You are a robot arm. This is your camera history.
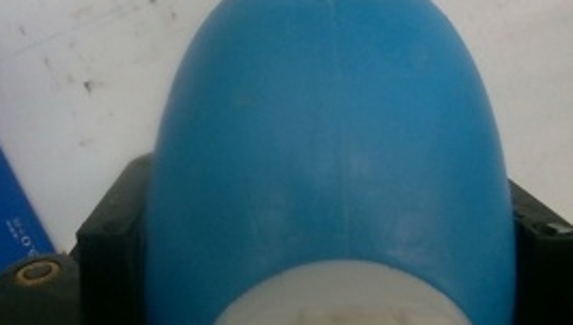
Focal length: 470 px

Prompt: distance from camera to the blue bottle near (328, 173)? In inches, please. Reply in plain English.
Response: 2.8 in from the camera.

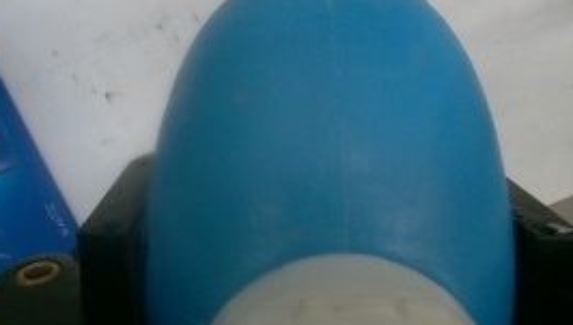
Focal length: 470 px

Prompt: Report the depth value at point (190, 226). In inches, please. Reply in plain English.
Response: About 2.9 in.

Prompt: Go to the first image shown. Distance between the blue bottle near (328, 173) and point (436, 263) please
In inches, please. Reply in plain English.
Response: They're about 0.8 in apart.

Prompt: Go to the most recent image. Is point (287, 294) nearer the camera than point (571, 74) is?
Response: Yes.

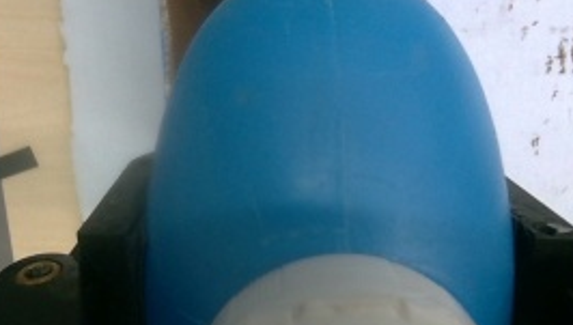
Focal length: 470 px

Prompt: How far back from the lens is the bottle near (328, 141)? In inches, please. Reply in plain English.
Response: Somewhere near 2.8 in.

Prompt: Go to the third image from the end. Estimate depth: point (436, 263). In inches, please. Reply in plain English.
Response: Point (436, 263) sits about 2.8 in away.

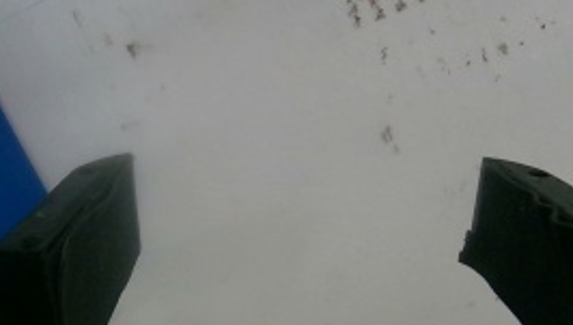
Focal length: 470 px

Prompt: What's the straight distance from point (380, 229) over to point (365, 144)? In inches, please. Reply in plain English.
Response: Roughly 2.0 in.

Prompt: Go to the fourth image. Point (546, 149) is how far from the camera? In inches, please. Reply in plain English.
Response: Roughly 10.6 in from the viewpoint.

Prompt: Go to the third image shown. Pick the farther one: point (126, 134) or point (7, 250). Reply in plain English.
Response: I'd go with point (7, 250).

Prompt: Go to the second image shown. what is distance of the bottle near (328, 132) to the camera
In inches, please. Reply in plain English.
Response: I'd say 2.9 in.

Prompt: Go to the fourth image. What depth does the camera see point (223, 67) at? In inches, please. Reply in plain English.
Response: The depth is 9.6 in.

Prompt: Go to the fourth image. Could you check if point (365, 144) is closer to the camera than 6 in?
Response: No.

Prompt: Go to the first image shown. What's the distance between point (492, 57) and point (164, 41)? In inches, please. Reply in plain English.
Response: Close to 9.1 in.

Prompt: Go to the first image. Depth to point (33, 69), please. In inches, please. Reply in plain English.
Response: 12.4 in.

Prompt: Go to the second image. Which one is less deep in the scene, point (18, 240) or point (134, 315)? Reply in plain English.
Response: Looks like point (134, 315).

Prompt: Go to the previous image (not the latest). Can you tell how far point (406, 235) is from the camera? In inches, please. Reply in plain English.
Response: 2.8 in or so.

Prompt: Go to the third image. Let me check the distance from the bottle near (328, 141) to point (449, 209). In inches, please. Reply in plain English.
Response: About 0.9 in apart.

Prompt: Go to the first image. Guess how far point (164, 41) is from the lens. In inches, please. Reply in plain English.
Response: It's roughly 12.5 in from the lens.

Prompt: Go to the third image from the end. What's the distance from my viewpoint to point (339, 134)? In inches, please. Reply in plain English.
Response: Somewhere near 2.9 in.

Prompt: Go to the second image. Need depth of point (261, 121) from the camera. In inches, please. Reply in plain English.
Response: The camera is 2.9 in from point (261, 121).

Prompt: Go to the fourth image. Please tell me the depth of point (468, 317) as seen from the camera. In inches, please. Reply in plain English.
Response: That's 11.8 in.

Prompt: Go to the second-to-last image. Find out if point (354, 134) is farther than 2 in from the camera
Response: Yes.

